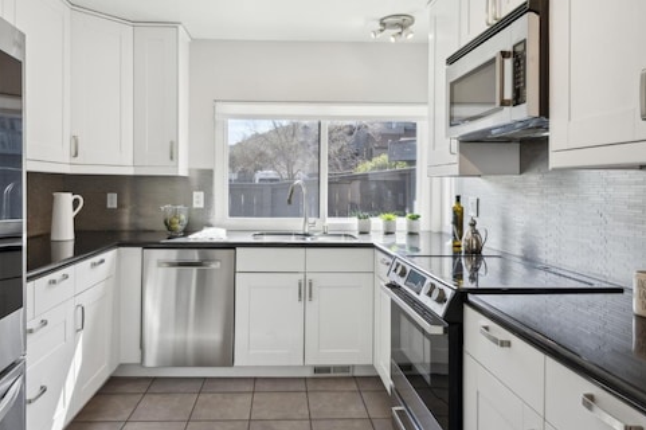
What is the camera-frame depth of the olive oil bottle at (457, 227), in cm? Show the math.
Edge pixels: (457, 194), (457, 252)
Physical size across the view ~ 35.0 cm
Size in the image = 252 - 194 = 58 px
Focal length ~ 470 px
Distance from the camera = focal length * physical size / size in the image = 470 * 35.0 / 58 = 283.6 cm
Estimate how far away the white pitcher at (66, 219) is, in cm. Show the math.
Edge pixels: (68, 192), (65, 241)
Physical size across the view ~ 32.0 cm
Size in the image = sqrt((68 - 65)**2 + (241 - 192)**2) = 49 px
Distance from the camera = focal length * physical size / size in the image = 470 * 32.0 / 49 = 306.9 cm
